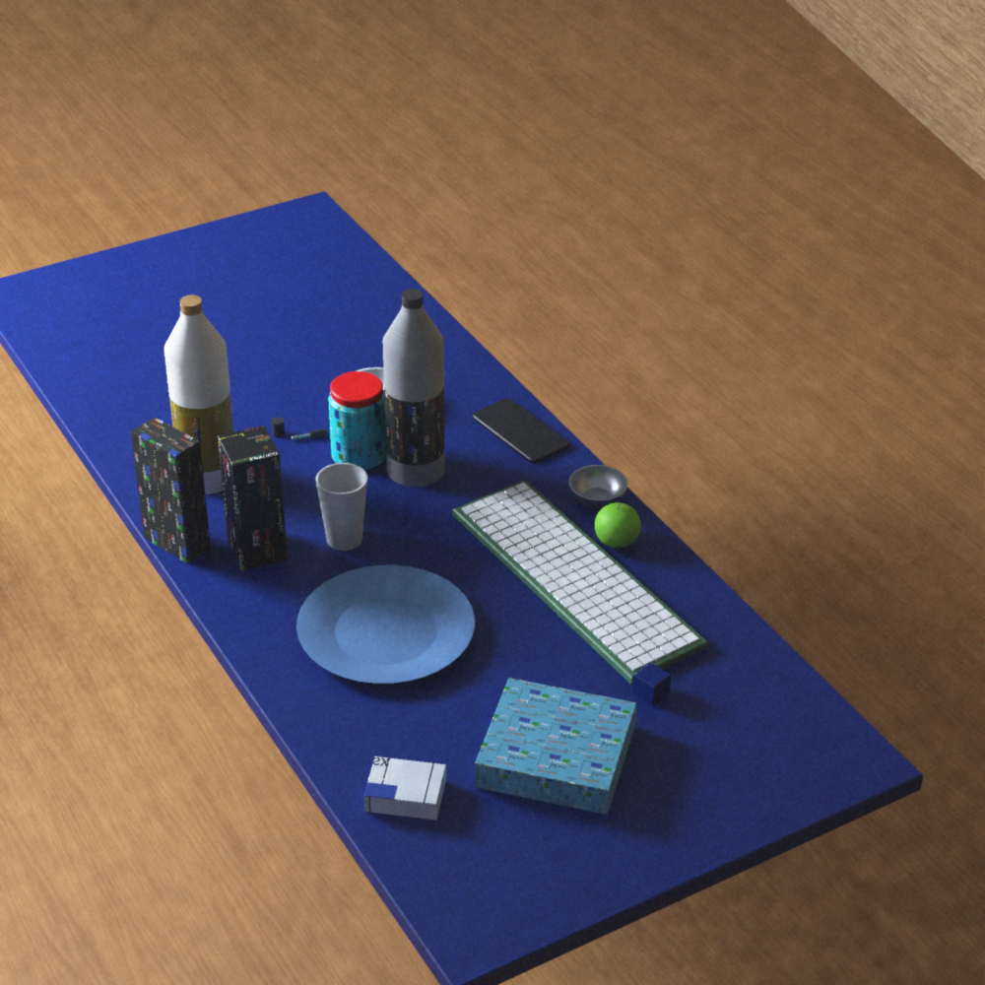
Prompt: Please report the distance between the lens and point (670, 514). Give it in cm. A rough figure will do.
Response: 425 centimeters

Prompt: How far off is point (383, 268) from whoever took this picture? Give it in cm. A rough figure will do.
Response: 348 centimeters

Prompt: Need to know if the box near (556, 746) is further from the camera than the bottle near (414, 395). (yes/no)
Response: No

Prompt: how far is it the jar near (358, 420) to the keyboard near (579, 580)
Give it in cm. A rough figure will do.
Response: 43 centimeters

Prompt: i need the depth for point (423, 419)
Give it in cm. A rough figure will do.
Response: 291 centimeters

